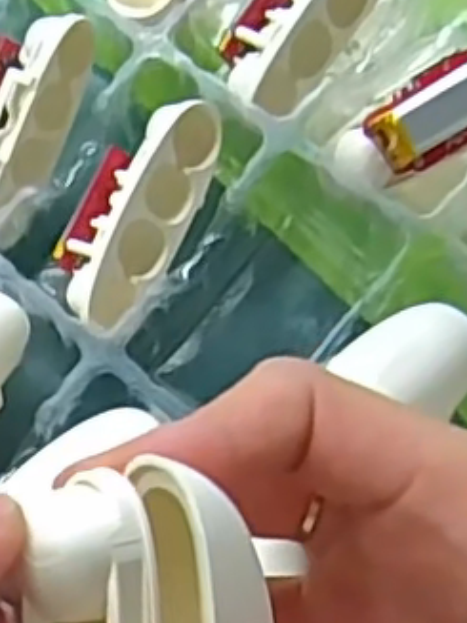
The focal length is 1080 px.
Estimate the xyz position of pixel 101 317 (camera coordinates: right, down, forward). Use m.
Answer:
(-0.033, 0.001, 0.273)

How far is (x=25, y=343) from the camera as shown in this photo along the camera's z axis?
10.73 inches

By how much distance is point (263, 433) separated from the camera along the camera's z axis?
151mm

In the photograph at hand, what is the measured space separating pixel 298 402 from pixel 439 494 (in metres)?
0.023

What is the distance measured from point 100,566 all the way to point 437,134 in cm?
18.3

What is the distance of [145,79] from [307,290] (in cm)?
7.1

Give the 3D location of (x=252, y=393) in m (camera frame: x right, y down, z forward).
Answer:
(0.003, 0.012, 0.155)

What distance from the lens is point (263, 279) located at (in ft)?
0.974

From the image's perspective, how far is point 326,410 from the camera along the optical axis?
0.513 feet

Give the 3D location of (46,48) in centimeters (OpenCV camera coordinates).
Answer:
(-5.0, -7.0, 28.6)

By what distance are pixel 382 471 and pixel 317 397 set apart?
14 millimetres

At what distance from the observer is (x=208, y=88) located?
287 mm

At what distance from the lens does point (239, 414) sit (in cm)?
15.1

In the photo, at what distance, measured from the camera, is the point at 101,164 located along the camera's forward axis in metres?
0.287

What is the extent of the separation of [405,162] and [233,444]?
149 mm

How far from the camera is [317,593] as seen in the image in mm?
176

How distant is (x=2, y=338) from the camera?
267mm

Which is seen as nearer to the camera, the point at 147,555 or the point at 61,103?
the point at 147,555

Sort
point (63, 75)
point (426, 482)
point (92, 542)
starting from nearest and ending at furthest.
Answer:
point (92, 542) < point (426, 482) < point (63, 75)

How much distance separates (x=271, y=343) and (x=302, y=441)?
0.138 metres

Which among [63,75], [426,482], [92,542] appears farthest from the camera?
[63,75]

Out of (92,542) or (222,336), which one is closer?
(92,542)

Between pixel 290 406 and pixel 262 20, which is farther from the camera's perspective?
pixel 262 20
